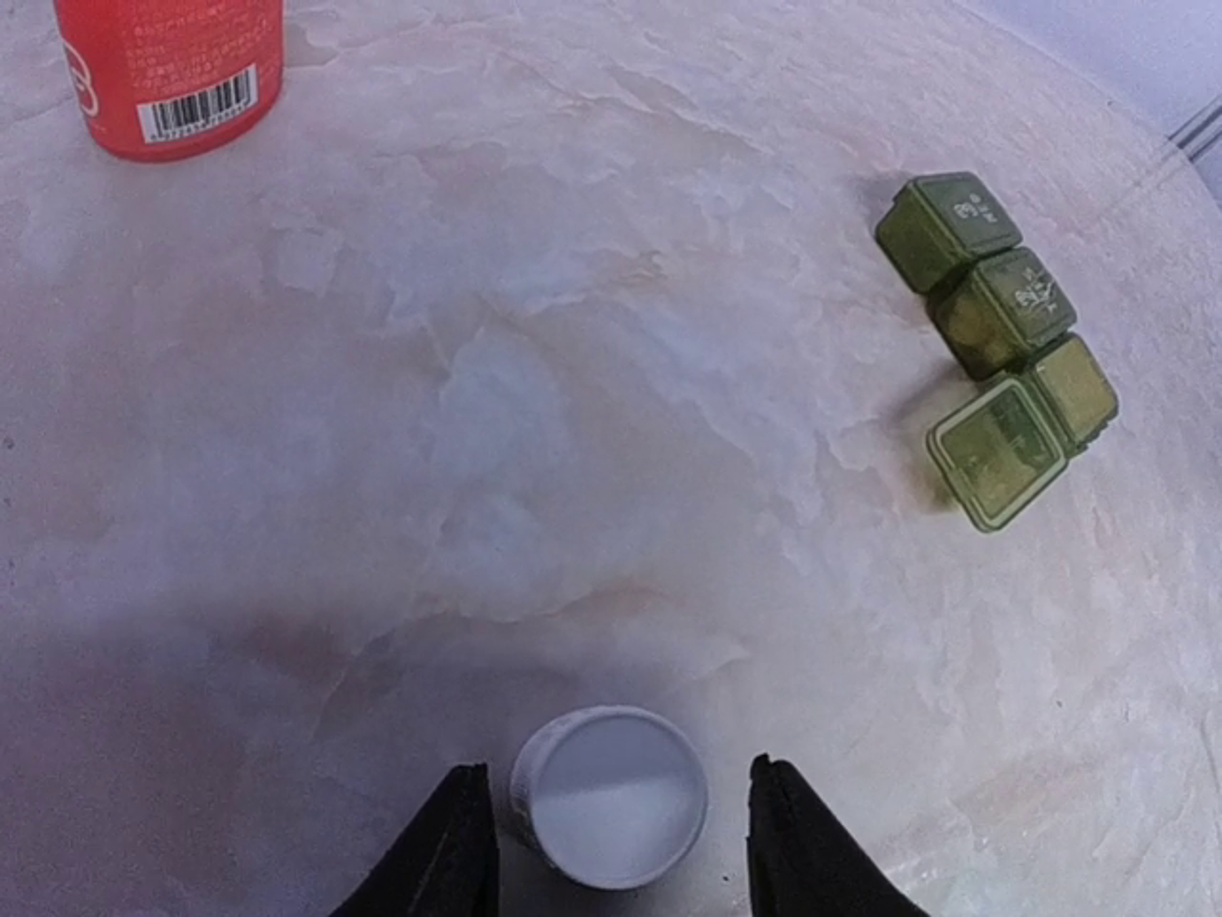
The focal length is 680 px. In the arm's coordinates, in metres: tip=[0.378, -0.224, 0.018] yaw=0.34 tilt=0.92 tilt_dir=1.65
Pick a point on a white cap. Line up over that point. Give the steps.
White cap: pixel (608, 795)
Spot straight below the gripper: (621, 792)
Offset right in the image ≈ -0.004 m
Offset up in the image ≈ 0.000 m
Image right, in the arm's axes = (cos(yaw), sin(yaw)) = (cos(0.34), sin(0.34)) = (0.943, 0.333)
Image up, in the arm's axes = (-sin(yaw), cos(yaw)) = (-0.333, 0.943)
Move = offset right × image right + offset up × image up = -0.004 × (0.943, 0.333) + 0.000 × (-0.333, 0.943) = (-0.004, -0.001) m
Target = tip + move = (0.378, -0.224) + (-0.004, -0.001) = (0.374, -0.225) m
Length of the move = √((-0.004)² + (-0.001)²) = 0.004 m
Lined up before moving (within 0.02 m)? 0.004 < 0.02, so yes
